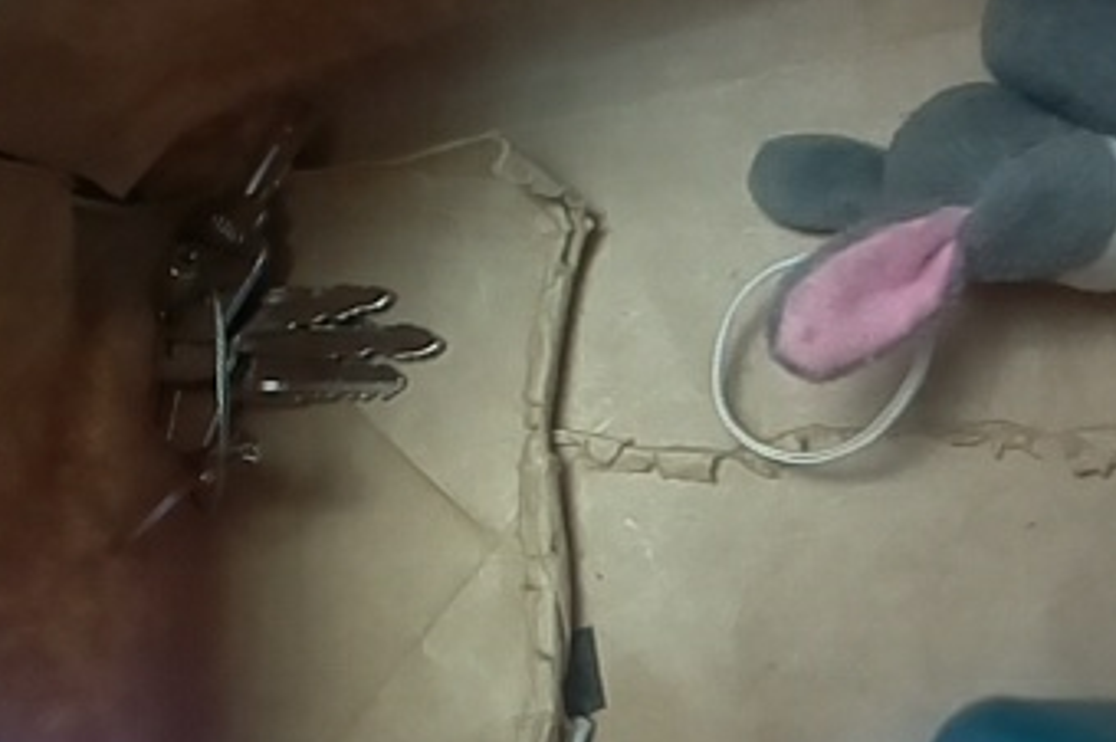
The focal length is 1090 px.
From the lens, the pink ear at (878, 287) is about 13.4 cm away.
